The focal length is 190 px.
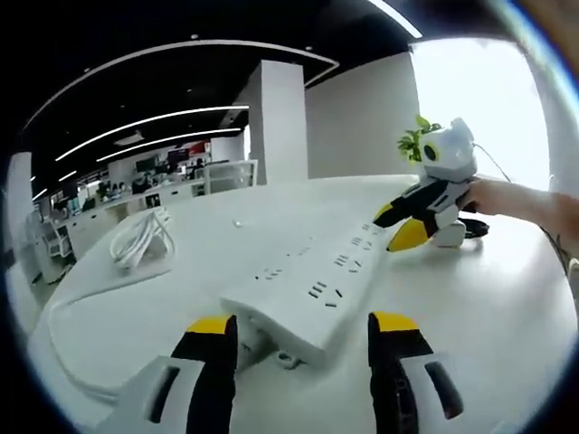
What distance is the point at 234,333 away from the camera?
0.283 ft

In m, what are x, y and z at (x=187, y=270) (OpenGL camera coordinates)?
(-0.136, -0.053, -0.205)

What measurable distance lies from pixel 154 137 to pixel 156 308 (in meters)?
6.036

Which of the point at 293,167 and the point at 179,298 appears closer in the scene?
the point at 179,298

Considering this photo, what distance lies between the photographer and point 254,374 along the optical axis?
0.090m

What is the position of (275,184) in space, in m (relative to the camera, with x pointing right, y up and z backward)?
(-0.108, 0.205, -0.894)

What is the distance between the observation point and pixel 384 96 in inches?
78.45

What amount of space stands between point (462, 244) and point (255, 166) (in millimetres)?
1503

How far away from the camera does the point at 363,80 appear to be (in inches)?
84.18

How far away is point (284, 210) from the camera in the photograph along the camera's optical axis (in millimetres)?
444

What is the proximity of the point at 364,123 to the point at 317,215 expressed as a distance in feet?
8.920

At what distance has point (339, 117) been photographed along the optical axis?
9.141ft

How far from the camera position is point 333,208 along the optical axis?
17.49 inches

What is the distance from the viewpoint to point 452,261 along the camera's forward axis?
0.606ft

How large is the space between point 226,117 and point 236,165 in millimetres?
4435

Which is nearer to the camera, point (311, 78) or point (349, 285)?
point (349, 285)

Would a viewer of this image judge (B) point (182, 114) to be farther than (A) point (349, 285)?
Yes

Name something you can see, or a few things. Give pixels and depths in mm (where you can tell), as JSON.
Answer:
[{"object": "power strip", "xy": [312, 287], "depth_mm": 129}, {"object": "white desk", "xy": [507, 307]}, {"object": "thinner cord", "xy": [97, 392]}]
